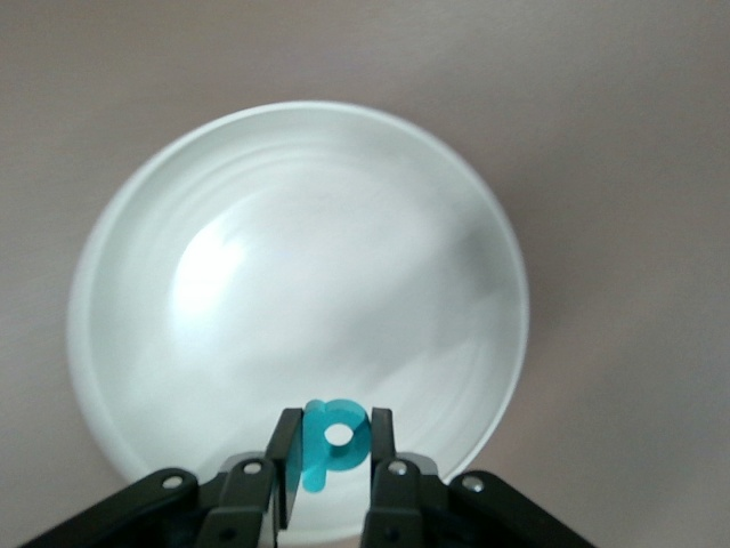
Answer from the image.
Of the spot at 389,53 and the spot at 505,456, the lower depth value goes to the spot at 389,53.
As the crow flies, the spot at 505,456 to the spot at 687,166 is 19.4 centimetres.
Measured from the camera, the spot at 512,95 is 22.4 centimetres away.
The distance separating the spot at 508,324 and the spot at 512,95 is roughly 11.7 centimetres.
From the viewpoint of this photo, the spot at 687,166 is 24.8 centimetres away.
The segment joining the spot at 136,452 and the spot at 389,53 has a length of 21.6 centimetres.
